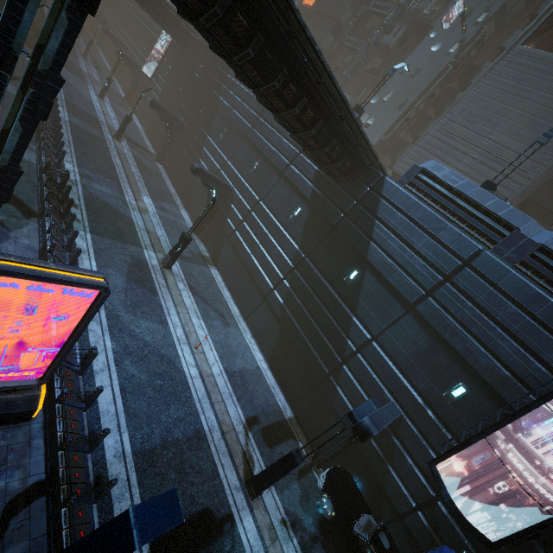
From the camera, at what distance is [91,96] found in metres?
29.8

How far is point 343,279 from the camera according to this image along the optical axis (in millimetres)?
14805

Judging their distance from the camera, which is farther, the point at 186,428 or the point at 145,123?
the point at 145,123

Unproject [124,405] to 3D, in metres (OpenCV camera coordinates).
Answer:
(-5.03, 4.28, 9.17)

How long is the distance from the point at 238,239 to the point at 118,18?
61.9 m

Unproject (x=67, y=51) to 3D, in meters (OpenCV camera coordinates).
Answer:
(-5.29, -5.71, 7.02)

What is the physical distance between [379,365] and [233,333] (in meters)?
8.21

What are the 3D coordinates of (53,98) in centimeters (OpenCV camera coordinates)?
(-603, -479, 746)

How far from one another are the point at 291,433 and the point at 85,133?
26.4 m

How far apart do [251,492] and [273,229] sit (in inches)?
537

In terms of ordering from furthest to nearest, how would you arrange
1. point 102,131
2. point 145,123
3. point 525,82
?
1. point 145,123
2. point 102,131
3. point 525,82

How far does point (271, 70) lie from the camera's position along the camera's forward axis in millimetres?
9281

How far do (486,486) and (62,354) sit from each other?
1407cm

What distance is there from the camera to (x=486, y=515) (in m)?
9.66

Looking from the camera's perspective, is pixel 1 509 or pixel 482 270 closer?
pixel 1 509

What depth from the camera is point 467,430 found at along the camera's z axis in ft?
34.1

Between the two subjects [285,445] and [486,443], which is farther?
[285,445]

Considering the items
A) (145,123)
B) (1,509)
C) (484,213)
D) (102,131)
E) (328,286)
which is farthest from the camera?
(145,123)

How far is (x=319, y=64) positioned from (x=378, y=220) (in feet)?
24.8

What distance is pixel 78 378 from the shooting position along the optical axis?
8.63 m

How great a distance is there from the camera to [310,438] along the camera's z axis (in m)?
14.1

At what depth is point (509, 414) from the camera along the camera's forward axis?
32.8ft

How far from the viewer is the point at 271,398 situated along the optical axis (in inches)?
572
